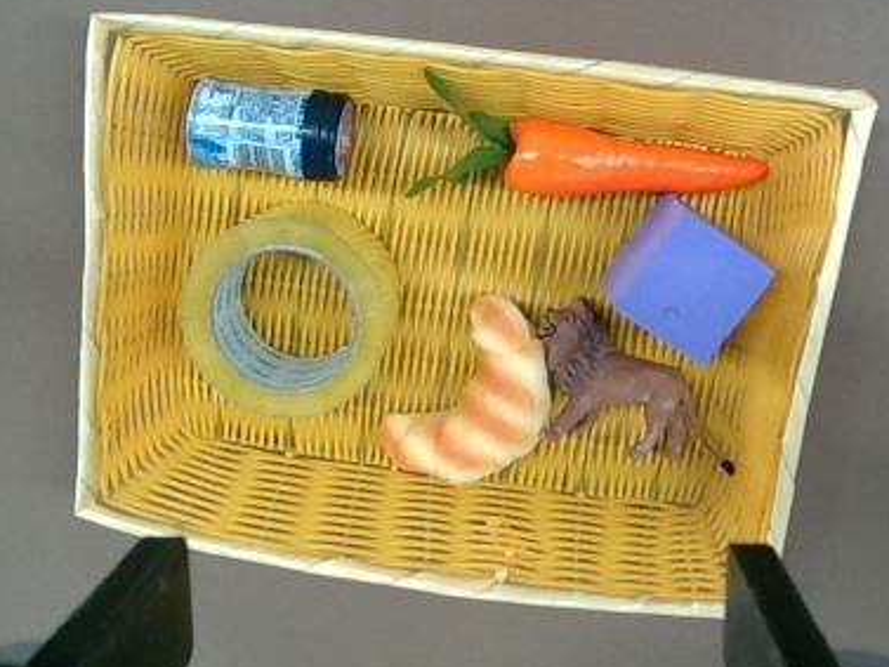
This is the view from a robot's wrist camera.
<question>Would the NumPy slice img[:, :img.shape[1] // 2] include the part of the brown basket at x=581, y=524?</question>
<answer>no</answer>
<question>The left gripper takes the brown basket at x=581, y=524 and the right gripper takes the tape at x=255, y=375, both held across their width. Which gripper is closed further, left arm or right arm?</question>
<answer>right arm</answer>
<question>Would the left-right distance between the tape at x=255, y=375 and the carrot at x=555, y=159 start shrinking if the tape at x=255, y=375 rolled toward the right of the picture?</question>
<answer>yes</answer>
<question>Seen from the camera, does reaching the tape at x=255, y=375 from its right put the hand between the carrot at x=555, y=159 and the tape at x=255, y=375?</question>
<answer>yes</answer>
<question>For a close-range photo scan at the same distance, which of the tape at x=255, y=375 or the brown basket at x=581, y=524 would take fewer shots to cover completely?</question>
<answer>the tape</answer>
